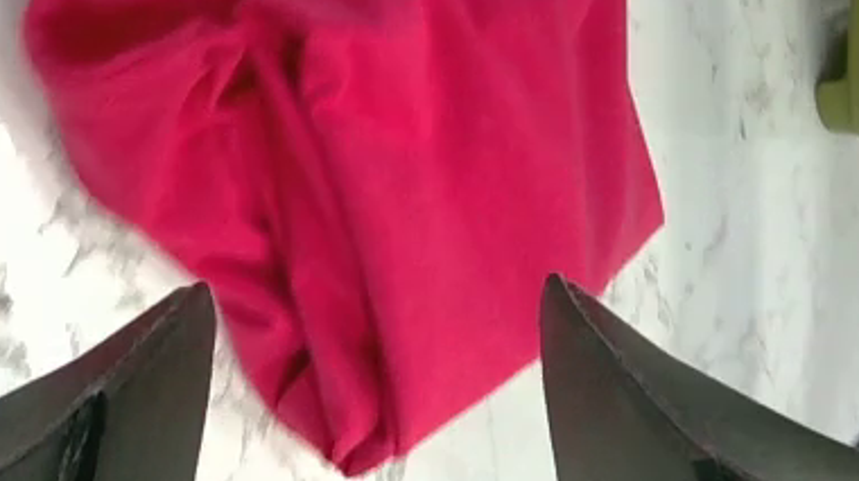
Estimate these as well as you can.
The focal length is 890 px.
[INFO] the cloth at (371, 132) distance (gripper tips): 118 millimetres
